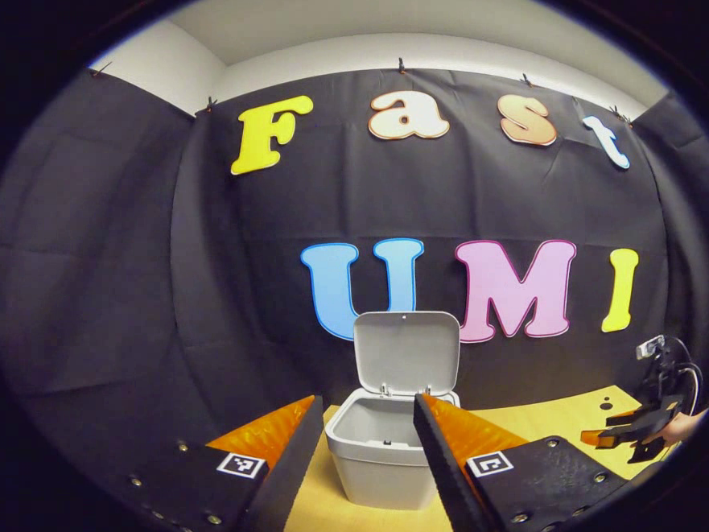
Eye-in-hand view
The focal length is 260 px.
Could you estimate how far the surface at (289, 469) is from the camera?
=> 7.1 centimeters
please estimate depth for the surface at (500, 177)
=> 61.0 centimeters
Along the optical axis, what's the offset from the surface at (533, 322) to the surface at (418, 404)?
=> -47.0 centimeters
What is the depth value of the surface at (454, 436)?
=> 8.5 centimeters
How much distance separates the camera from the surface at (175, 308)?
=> 68.0 centimeters
